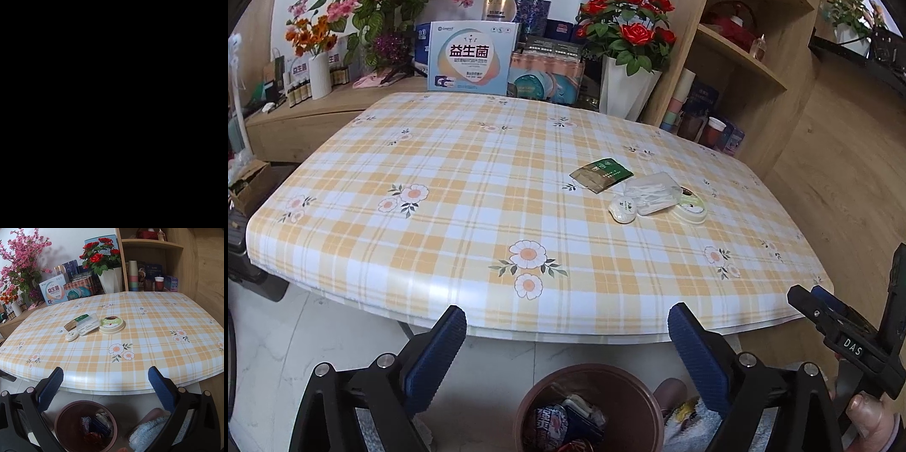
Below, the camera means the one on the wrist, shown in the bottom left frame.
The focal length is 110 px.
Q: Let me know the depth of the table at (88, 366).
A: 9.5 in.
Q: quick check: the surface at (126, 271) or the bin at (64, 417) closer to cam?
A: The bin at (64, 417).
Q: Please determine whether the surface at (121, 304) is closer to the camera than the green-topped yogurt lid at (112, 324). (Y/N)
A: N.
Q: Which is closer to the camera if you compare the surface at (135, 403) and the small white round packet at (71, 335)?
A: The small white round packet at (71, 335).
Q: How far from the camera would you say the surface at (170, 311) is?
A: 15.2 in.
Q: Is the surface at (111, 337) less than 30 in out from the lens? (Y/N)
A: Y.
